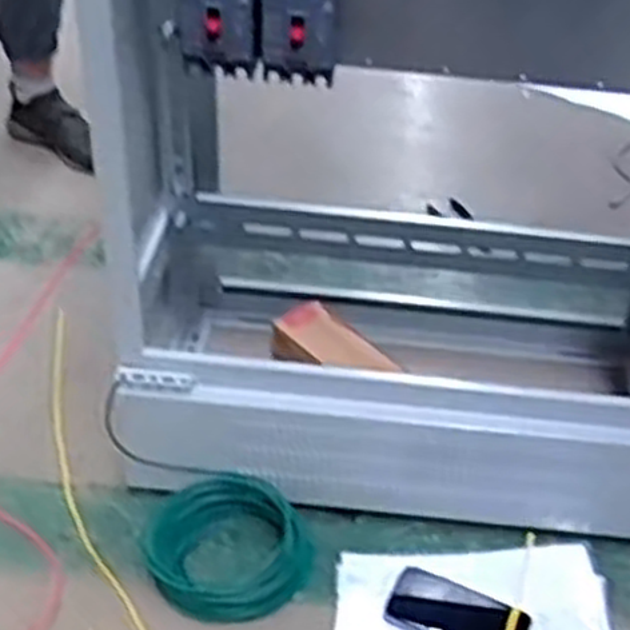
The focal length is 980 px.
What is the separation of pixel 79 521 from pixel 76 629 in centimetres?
15.2

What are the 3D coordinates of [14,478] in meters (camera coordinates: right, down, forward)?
(-0.368, 0.201, 1.209)

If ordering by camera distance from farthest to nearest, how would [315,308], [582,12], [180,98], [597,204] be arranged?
[597,204] > [315,308] > [180,98] > [582,12]

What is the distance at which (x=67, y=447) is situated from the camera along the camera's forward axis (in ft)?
4.069

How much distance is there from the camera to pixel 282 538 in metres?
1.108

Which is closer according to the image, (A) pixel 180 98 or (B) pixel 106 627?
(B) pixel 106 627

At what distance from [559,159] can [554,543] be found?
0.901 meters

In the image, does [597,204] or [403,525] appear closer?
[403,525]

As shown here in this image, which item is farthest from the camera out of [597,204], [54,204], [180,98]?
[597,204]

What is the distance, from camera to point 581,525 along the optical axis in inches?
45.16

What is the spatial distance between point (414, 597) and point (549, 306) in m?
0.544

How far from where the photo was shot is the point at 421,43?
104.9 cm

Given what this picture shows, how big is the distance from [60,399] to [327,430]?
1.360 feet

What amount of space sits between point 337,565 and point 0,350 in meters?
0.590

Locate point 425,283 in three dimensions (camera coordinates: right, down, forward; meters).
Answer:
(0.171, -0.048, 1.515)

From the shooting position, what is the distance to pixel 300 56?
1001 millimetres

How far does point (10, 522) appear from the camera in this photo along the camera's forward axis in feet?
3.798

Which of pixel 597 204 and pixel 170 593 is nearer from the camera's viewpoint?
pixel 170 593

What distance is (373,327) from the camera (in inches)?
58.23

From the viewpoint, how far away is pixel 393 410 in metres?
1.080

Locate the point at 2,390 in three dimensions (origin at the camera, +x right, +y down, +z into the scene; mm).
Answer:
(-422, 103, 1338)

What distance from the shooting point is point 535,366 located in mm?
1442

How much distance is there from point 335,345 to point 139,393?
1.067 feet
